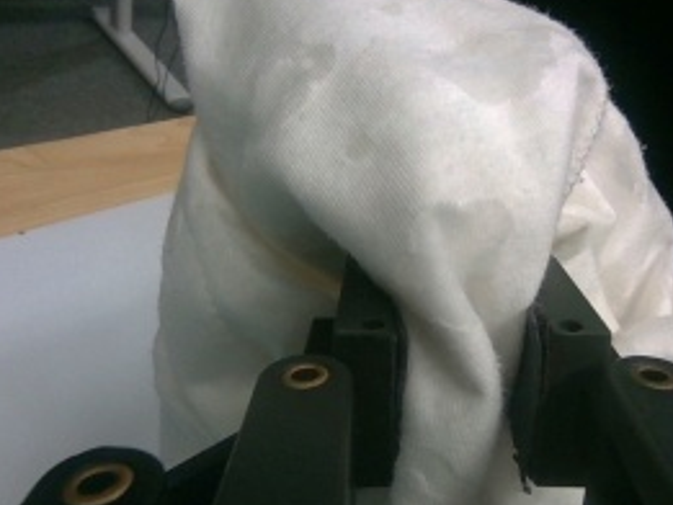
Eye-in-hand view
Q1. Looking at this photo, what's the depth of the cloth at (x=416, y=194), in cm? Digits only.
A1. 7.8

Q2. Let me know how far beyond pixel (x=511, y=380) pixel (x=140, y=207) sits along the viewing direction. Use cm. Digits only.
A2. 27.8

Q3. How far back from the lens is pixel (x=444, y=73), in cm? Digits only.
A3. 8.6

Q4. What is the depth value of pixel (x=52, y=328), in cm? Digits only.
A4. 28.4

Q5. Is the gap between the camera and pixel (x=297, y=9) smaller than 7 centimetres?
A5. no

Q6. Estimate how far from the lens pixel (x=447, y=390) is. Use cm. Digits only.
A6. 7.9

